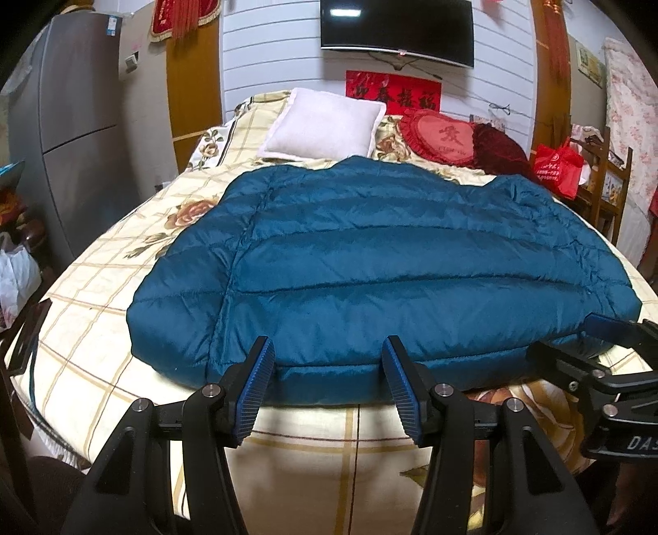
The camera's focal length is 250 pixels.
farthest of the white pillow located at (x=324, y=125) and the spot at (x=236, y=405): the white pillow located at (x=324, y=125)
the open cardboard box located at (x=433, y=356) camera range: no open cardboard box in view
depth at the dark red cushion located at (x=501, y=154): 97.4 cm
